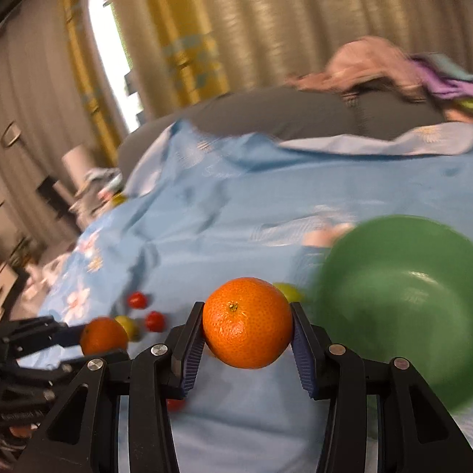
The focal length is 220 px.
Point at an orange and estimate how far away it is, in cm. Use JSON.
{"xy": [246, 316], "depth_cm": 9.2}
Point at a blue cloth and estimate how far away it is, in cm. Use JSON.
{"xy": [223, 209], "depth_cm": 42.6}
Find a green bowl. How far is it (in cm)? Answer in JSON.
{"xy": [405, 286], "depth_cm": 21.1}
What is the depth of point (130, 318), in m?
0.264
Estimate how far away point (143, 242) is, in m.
0.369
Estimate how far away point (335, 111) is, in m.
0.448
